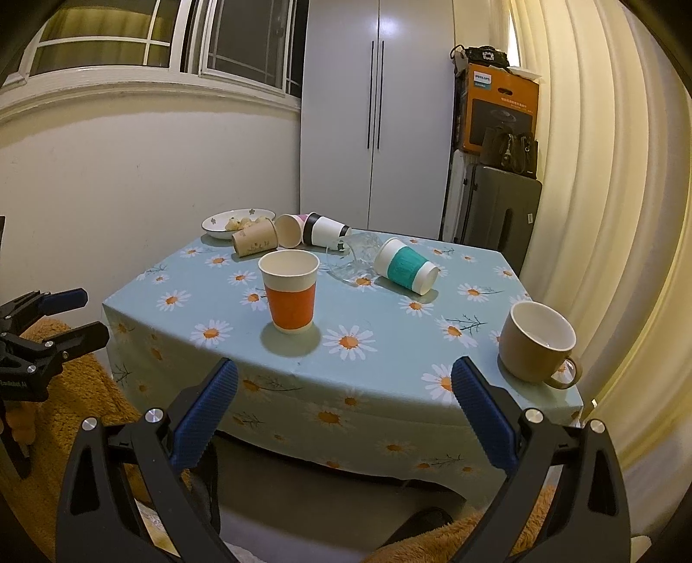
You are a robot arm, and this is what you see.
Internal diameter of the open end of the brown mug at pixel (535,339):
0.091 m
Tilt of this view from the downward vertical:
60°
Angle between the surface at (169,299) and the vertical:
90°
